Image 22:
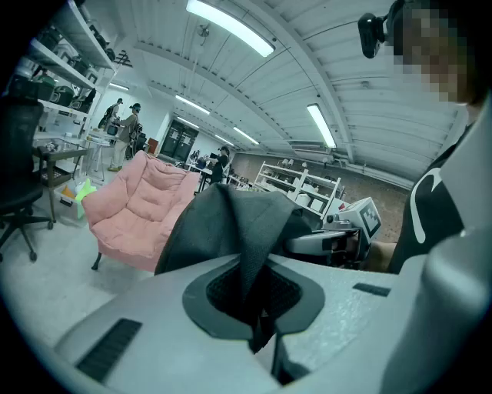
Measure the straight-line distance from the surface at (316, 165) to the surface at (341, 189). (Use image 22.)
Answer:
Best guess: 1.13 m.
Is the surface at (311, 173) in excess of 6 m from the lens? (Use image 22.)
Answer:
no
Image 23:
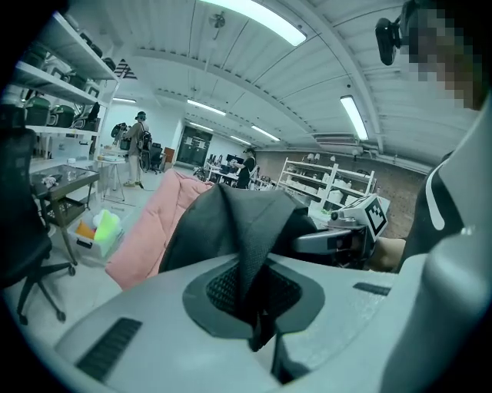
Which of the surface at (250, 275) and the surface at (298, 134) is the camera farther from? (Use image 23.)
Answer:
It would be the surface at (298, 134).
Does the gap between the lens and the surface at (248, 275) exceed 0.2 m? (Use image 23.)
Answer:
no
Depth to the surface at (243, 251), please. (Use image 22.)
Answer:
The depth is 0.09 m.
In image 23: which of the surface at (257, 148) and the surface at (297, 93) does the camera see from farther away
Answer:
My answer is the surface at (257, 148).
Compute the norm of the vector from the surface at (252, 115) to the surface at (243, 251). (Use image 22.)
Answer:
The distance is about 4.12 m.
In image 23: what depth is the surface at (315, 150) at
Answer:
It's roughly 3.72 m from the lens.
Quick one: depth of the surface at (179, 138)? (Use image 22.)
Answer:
Approximately 5.16 m.
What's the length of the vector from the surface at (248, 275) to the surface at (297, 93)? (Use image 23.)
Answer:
Estimated: 3.07 m.
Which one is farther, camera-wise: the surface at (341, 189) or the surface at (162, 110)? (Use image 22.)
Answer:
It's the surface at (162, 110).
